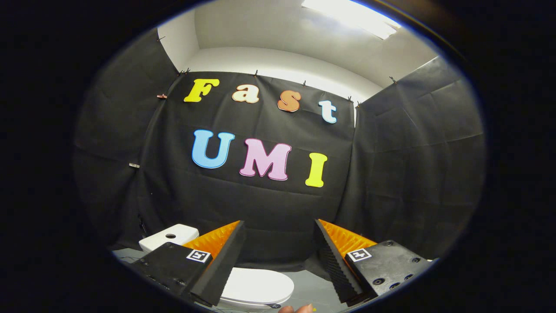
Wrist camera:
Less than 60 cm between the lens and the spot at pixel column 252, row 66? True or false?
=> false
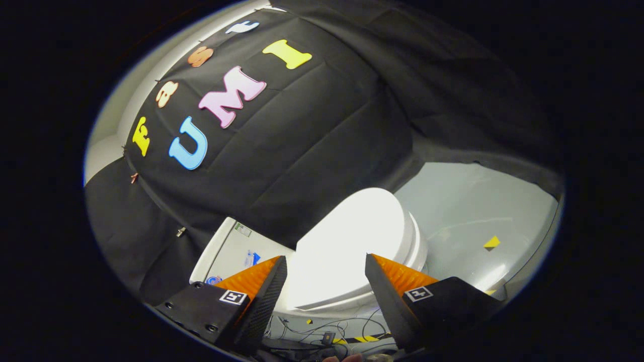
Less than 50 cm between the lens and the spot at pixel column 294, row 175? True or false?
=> false
